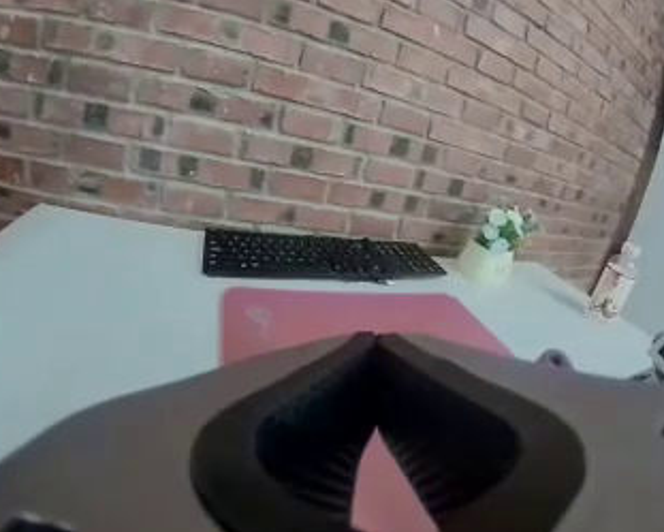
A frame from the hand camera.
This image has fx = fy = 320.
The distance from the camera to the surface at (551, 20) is 530 millimeters.
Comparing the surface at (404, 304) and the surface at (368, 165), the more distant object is the surface at (368, 165).
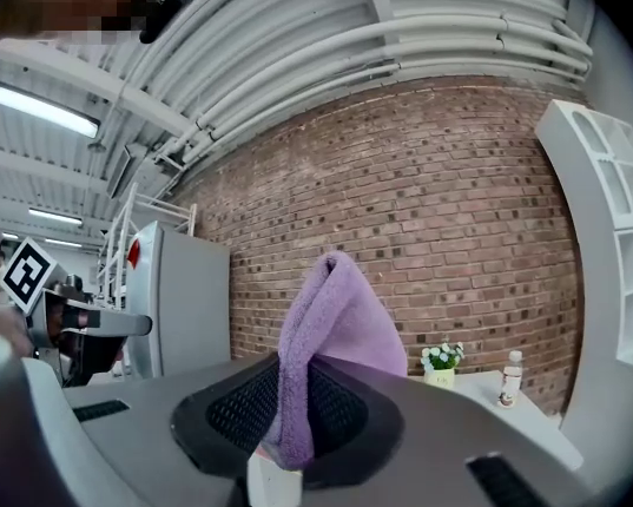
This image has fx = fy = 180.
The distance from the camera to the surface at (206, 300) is 926 millimeters.
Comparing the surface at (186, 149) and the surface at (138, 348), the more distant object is the surface at (186, 149).
